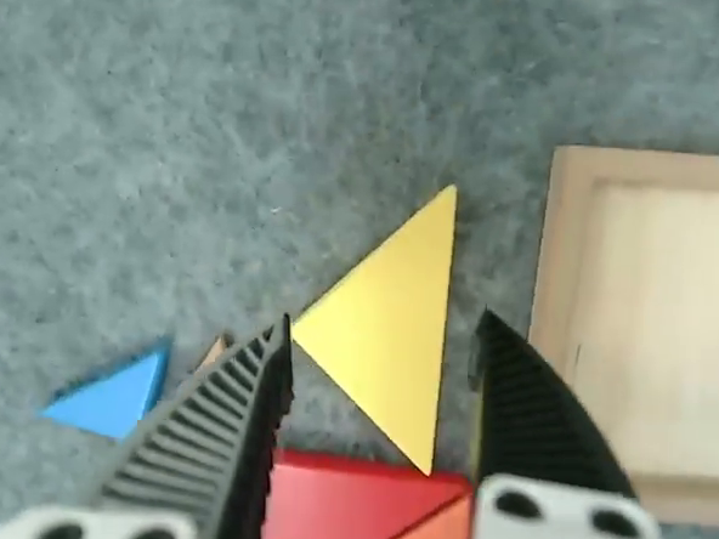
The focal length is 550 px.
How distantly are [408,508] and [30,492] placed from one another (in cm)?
13.1

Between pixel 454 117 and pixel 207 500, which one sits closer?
pixel 207 500

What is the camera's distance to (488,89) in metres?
0.18

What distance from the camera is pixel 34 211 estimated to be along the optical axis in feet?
0.58

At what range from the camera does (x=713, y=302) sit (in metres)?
0.19

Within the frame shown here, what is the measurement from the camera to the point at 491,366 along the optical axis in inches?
4.28

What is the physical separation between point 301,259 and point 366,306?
26 mm

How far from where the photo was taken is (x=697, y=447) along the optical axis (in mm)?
195

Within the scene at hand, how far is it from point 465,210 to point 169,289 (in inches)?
3.97

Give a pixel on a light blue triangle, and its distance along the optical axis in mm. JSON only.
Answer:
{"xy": [114, 392], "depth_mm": 177}

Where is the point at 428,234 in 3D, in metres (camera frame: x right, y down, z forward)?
(0.022, -0.011, 0.178)

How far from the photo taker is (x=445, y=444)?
0.19m

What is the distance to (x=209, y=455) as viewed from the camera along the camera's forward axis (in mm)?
85

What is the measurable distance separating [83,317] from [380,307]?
0.10 metres

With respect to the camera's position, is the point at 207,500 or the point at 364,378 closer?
the point at 207,500

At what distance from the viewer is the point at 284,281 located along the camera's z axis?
0.594ft

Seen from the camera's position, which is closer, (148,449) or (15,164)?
(148,449)

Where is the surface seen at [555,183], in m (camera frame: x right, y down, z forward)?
(0.063, -0.027, 0.177)
